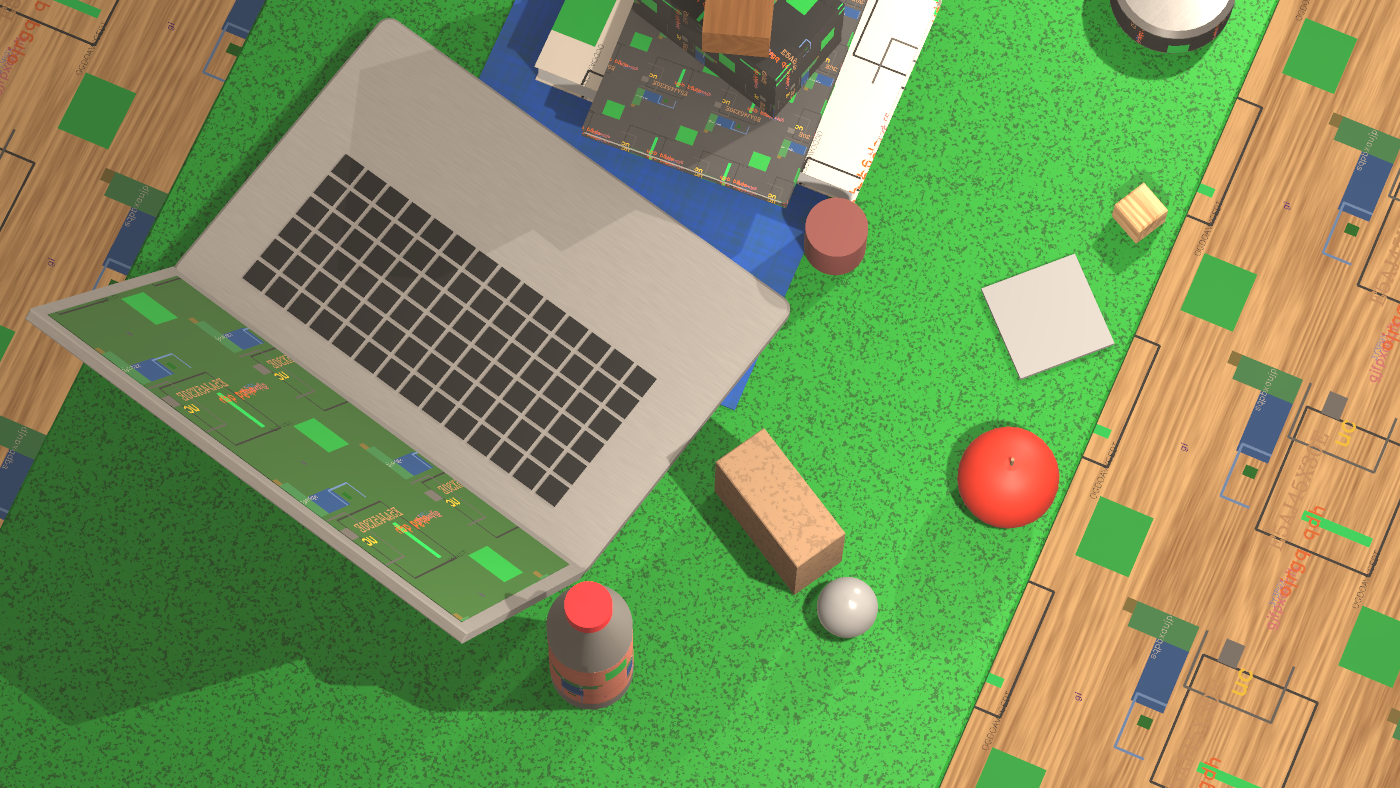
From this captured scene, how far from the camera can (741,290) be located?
3.179 m

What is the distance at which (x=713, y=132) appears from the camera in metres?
3.186

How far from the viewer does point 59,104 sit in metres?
4.040

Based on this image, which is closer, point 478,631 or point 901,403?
point 478,631

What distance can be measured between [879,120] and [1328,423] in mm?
887

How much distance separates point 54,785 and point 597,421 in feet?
1.401

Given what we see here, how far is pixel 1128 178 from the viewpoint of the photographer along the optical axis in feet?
10.558

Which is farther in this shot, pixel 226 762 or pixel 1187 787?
pixel 1187 787

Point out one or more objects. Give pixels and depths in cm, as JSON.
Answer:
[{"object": "ball", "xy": [847, 607], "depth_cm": 308.5}, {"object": "bottle", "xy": [590, 645], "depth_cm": 298.0}]

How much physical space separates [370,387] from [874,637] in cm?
37.3

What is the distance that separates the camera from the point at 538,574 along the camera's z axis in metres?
3.066

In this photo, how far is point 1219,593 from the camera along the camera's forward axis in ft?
12.854

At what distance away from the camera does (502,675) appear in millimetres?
3109

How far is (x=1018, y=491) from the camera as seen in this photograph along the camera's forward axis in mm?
3090

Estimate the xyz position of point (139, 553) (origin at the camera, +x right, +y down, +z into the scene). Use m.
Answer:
(-0.369, 0.105, 3.132)

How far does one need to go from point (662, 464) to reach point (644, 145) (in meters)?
0.217

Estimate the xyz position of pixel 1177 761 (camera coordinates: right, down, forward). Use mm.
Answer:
(389, 299, 3875)
